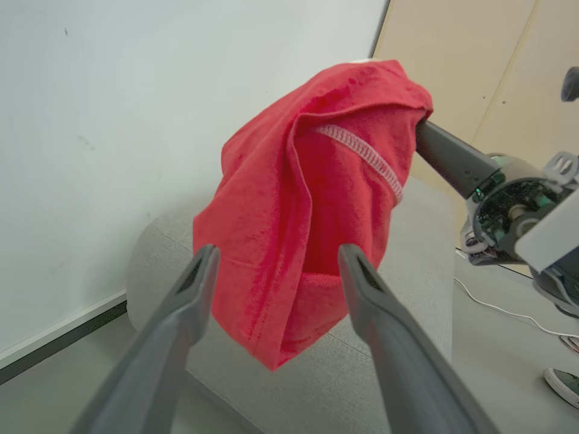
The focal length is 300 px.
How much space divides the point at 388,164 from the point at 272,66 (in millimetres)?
821

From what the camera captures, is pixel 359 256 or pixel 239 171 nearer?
pixel 359 256

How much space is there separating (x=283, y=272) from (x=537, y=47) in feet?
5.245

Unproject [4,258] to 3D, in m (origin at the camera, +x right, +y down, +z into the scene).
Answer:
(-0.459, 0.067, 0.427)

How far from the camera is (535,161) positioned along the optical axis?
1.309 m

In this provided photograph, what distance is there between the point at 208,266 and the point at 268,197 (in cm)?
6.5

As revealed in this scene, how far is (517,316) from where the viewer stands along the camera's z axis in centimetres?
114.2

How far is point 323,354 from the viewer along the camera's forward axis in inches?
15.18

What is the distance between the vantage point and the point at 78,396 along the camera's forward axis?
503mm

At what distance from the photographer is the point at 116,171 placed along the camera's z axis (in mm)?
552

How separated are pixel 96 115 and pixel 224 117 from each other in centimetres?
33.8

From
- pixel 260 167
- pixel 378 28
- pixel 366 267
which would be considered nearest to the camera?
pixel 366 267

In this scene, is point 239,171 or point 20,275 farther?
point 20,275

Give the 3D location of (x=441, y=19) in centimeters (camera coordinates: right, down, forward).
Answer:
(65.9, -86.1, 132.2)

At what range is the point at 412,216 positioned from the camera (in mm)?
794

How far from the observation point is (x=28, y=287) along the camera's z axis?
476mm

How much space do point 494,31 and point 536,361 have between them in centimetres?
126.8

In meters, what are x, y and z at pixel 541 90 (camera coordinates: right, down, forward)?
(1.023, -0.517, 1.232)

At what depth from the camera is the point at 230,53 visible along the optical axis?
0.699 m

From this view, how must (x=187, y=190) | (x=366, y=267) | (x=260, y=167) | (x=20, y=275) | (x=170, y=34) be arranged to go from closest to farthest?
(x=366, y=267)
(x=260, y=167)
(x=20, y=275)
(x=170, y=34)
(x=187, y=190)

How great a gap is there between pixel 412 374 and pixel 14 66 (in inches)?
21.52

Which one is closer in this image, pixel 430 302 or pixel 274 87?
pixel 430 302

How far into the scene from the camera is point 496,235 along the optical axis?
0.170 meters
